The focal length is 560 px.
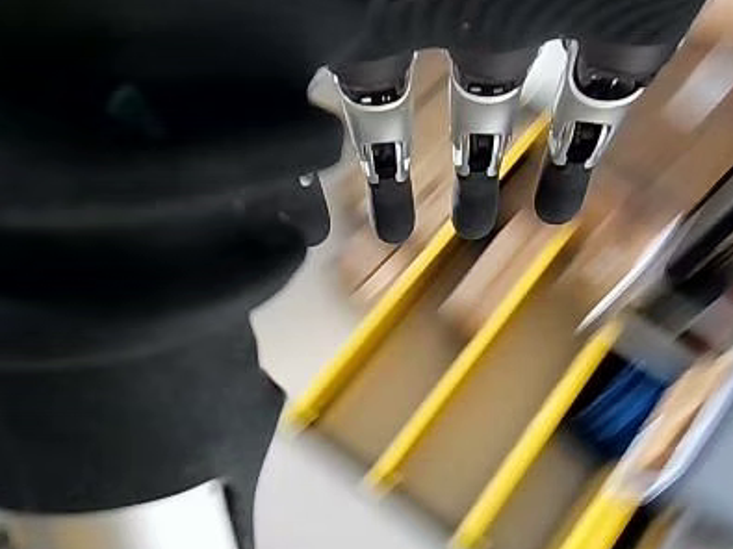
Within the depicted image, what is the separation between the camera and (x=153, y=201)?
0.173ft

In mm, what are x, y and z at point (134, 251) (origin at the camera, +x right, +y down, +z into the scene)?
(-22, -2, 57)

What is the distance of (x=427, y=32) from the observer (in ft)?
0.218

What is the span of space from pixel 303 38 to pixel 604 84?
0.076 metres

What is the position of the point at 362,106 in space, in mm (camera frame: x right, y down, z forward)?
(0, -38, 132)

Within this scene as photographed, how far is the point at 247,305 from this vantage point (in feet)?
0.211

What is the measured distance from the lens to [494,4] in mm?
63

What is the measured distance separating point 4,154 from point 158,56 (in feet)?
0.046

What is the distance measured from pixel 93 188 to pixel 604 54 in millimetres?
75

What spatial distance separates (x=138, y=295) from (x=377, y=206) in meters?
0.119

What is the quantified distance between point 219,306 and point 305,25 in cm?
2.9

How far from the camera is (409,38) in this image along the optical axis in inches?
2.63

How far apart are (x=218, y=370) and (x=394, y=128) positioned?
0.294 ft

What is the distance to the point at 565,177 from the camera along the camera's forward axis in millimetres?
153

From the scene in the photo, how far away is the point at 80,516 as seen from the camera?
0.070m

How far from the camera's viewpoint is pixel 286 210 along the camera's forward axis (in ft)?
0.221

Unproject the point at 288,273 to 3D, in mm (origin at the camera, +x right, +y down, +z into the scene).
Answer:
(-9, 0, 67)

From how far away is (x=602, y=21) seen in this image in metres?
0.068
